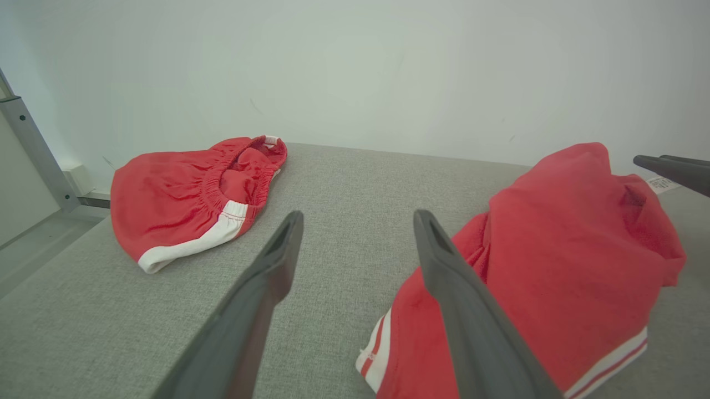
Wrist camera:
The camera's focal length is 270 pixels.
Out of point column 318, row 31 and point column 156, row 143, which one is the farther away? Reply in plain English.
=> For point column 318, row 31 versus point column 156, row 143, the deeper object is point column 156, row 143.
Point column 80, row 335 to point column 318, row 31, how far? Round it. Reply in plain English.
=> distance from point column 80, row 335 to point column 318, row 31 is roughly 0.58 m
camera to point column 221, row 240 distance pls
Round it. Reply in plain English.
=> Point column 221, row 240 sits 0.24 m from the camera.
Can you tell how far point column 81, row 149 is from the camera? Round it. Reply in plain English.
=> In this image, the depth of point column 81, row 149 is roughly 0.72 m.
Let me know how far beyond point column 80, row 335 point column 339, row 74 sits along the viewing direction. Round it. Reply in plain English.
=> The camera's distance to point column 339, row 74 is greater than its distance to point column 80, row 335 by 0.39 m.
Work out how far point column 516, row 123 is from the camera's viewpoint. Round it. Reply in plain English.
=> From the lens, point column 516, row 123 is about 0.58 m away.
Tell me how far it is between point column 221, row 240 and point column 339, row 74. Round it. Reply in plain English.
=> Measured point to point, point column 221, row 240 and point column 339, row 74 are 0.46 m apart.
